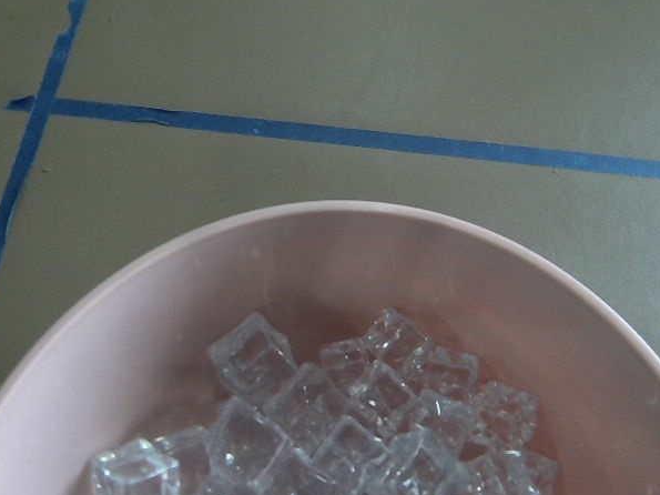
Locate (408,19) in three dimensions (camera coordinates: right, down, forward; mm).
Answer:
(45, -129, 292)

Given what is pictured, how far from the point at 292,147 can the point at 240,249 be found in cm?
12.0

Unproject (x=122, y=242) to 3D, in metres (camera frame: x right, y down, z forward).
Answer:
(-0.100, -0.002, 0.247)

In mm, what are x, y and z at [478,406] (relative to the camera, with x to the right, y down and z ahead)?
(55, 58, 188)

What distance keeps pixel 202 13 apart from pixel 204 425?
0.224 m

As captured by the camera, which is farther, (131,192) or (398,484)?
(131,192)

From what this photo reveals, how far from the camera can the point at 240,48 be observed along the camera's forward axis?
284 millimetres

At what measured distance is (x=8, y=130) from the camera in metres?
0.265

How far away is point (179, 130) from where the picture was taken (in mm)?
267

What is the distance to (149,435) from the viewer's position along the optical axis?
0.607ft

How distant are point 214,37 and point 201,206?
0.102 meters

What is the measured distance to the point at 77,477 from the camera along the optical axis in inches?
6.55

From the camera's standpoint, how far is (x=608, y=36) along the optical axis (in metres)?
0.293

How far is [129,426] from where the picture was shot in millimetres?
179

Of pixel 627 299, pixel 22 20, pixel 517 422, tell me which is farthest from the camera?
pixel 22 20

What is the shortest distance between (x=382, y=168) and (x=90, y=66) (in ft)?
0.549

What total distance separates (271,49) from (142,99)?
0.075m

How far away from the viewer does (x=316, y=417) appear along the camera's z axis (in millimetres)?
184

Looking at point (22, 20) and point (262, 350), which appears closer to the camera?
point (262, 350)

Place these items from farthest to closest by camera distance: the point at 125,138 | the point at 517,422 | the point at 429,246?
the point at 125,138 → the point at 517,422 → the point at 429,246

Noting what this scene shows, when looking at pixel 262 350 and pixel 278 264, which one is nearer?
pixel 278 264

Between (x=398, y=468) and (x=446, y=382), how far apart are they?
0.120 feet

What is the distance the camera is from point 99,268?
0.796ft
